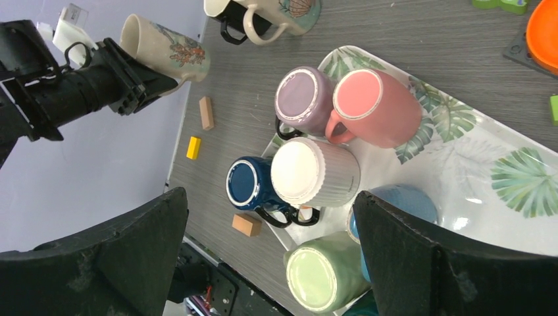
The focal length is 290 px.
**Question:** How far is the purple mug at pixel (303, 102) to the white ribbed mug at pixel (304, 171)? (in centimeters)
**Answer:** The distance separating the purple mug at pixel (303, 102) and the white ribbed mug at pixel (304, 171) is roughly 9.3 cm.

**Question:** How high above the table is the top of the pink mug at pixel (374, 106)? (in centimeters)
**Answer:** The top of the pink mug at pixel (374, 106) is 11.0 cm above the table.

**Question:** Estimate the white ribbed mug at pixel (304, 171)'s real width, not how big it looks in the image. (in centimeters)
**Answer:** The physical width of the white ribbed mug at pixel (304, 171) comes out to 8.0 cm.

